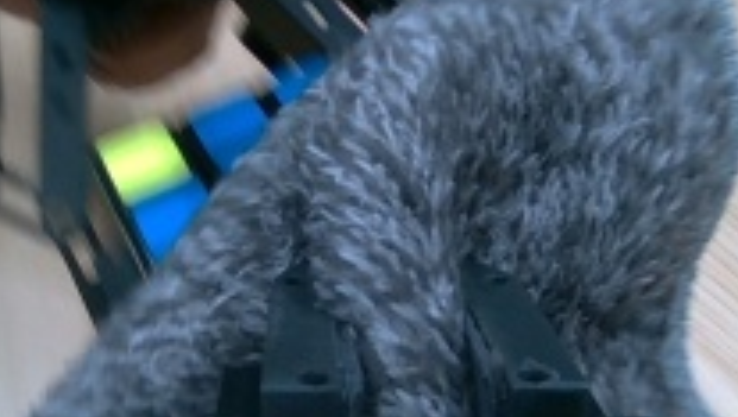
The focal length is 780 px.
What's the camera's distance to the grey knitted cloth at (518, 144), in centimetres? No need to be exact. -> Roughly 9 centimetres from the viewpoint.
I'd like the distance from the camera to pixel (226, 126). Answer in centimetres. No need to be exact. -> Somewhere near 16 centimetres.
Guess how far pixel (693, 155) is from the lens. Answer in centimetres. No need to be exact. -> The depth is 9 centimetres.
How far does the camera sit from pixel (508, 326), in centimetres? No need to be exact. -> The depth is 8 centimetres.
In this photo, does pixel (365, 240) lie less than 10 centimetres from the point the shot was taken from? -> yes
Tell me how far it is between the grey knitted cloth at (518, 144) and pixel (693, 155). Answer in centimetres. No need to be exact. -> About 2 centimetres.
